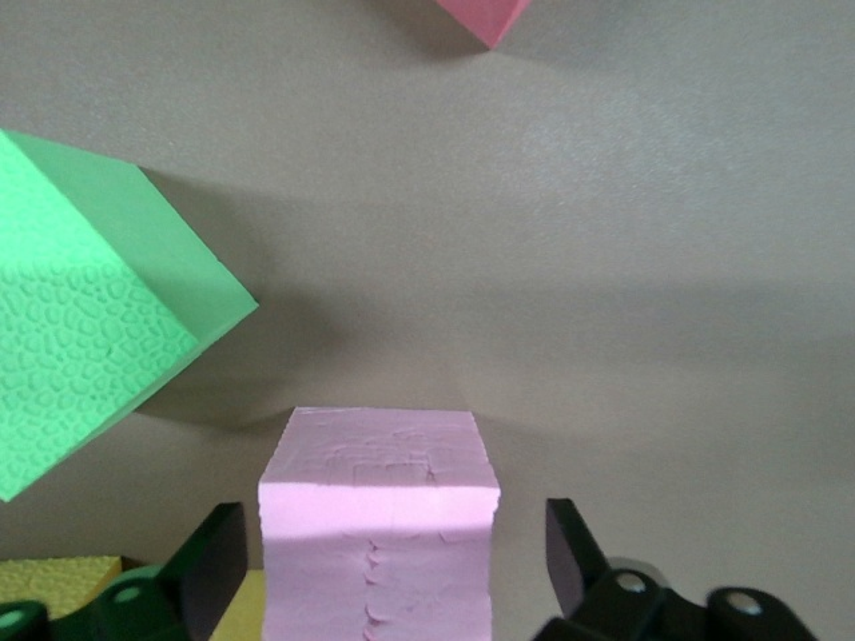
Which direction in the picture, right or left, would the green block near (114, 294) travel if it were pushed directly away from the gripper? Left
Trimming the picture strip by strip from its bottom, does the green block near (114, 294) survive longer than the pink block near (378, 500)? Yes
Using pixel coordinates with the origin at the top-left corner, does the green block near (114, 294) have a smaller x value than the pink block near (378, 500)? Yes
